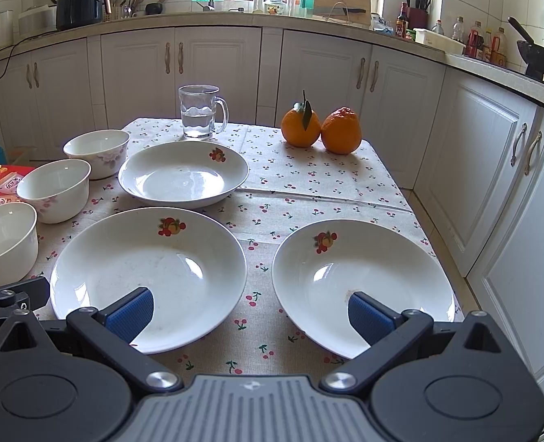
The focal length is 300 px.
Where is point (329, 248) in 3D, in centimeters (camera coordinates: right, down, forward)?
(6.2, 3.0, 32.3)

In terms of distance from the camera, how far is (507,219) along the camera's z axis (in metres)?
0.746

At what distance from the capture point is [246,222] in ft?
1.191

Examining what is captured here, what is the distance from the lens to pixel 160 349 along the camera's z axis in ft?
0.611

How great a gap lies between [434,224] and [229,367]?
1.260 metres

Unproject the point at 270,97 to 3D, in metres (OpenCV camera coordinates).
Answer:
(0.001, -0.530, 1.224)

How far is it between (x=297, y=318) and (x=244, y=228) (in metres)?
0.152

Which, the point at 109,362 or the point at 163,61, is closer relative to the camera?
the point at 109,362

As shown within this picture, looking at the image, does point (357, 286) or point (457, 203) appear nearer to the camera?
point (357, 286)

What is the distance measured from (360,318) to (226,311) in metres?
0.126

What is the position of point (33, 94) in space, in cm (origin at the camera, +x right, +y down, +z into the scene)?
(-126.3, -69.0, 114.0)

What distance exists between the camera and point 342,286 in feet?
0.957

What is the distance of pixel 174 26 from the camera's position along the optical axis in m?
1.025

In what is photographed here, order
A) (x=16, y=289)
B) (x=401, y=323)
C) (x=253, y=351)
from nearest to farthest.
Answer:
(x=401, y=323), (x=16, y=289), (x=253, y=351)

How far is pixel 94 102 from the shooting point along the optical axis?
1.208 m

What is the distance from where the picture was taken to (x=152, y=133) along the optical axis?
577mm

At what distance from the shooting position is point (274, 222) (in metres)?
0.370

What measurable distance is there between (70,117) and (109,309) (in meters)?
1.611

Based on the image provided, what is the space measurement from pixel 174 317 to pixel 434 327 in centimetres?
21.1

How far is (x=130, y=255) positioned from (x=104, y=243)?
0.032m

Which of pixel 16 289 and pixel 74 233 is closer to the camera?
pixel 16 289

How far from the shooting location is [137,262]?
0.279m

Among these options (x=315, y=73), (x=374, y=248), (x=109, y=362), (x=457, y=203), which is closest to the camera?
(x=109, y=362)
